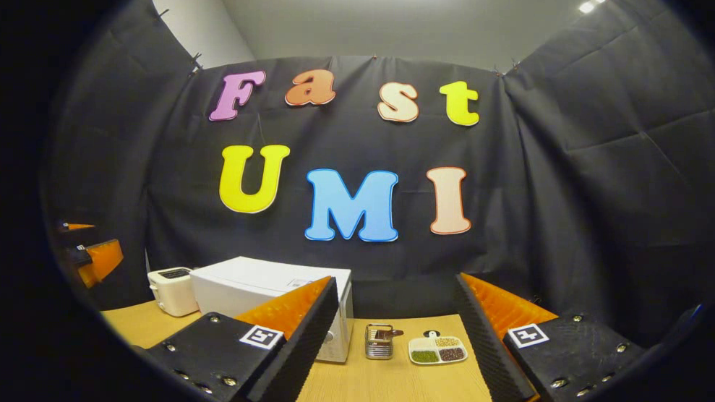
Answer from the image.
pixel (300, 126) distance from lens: 0.920 m
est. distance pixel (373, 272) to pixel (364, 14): 2.326 m
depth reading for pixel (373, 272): 0.846 m
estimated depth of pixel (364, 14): 1.492 m
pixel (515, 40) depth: 1.319 m
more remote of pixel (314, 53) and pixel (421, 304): pixel (314, 53)
